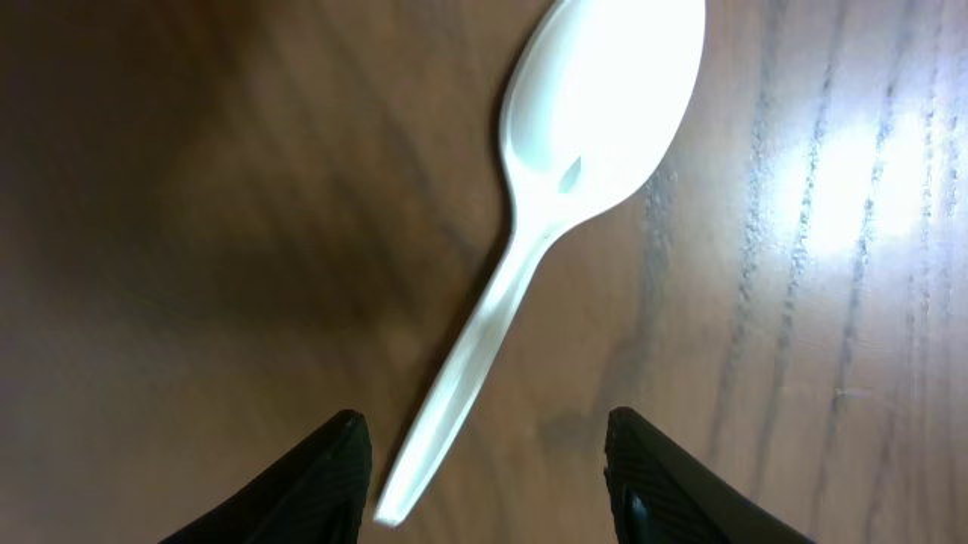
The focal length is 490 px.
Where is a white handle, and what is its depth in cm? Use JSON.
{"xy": [448, 402], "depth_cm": 14.0}
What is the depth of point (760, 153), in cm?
11.2
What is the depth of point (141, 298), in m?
0.138
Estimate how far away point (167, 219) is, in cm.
12.9
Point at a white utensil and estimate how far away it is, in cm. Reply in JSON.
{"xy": [599, 89], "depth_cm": 10.6}
